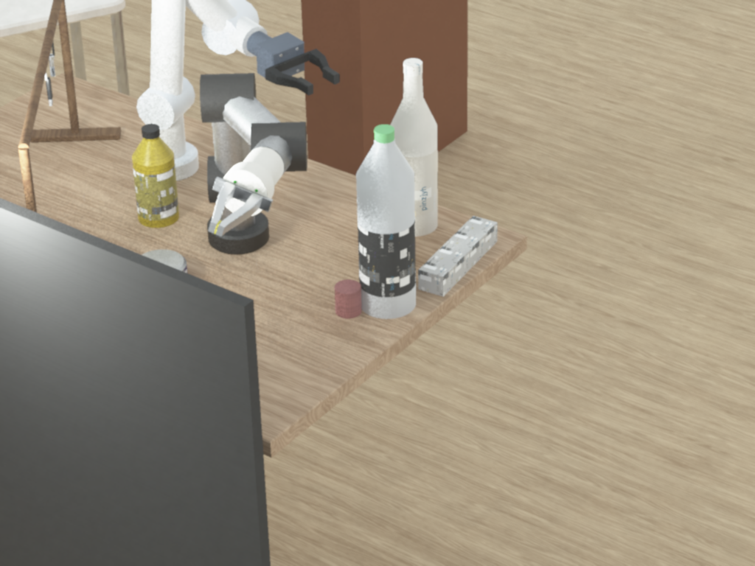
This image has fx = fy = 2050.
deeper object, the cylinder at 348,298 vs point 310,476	point 310,476
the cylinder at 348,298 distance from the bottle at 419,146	0.30 metres
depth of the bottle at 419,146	3.29 metres
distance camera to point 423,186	3.33 metres
